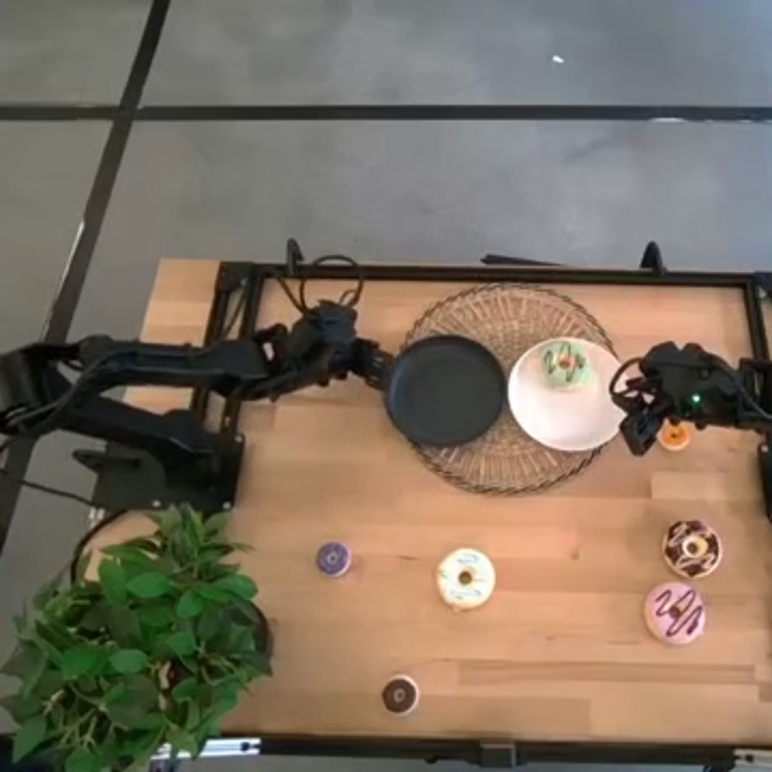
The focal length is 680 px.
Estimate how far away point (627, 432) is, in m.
0.881
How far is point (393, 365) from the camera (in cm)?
97.8
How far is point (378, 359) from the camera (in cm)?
97.0
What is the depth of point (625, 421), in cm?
88.8
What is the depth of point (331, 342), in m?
0.872
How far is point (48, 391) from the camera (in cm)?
70.8
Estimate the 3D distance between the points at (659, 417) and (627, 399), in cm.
6.0
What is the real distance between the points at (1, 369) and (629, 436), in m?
0.707
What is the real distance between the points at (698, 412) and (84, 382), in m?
0.702
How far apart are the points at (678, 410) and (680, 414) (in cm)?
0.7
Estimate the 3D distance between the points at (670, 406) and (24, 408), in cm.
73.6
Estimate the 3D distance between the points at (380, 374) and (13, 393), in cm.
43.5
